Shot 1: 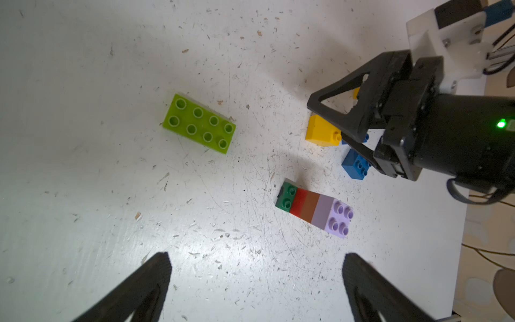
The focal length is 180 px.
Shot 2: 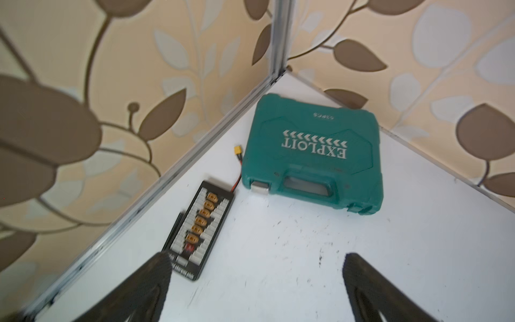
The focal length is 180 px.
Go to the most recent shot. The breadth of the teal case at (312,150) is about twenty-four centimetres.
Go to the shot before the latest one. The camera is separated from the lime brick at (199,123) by seventeen centimetres.
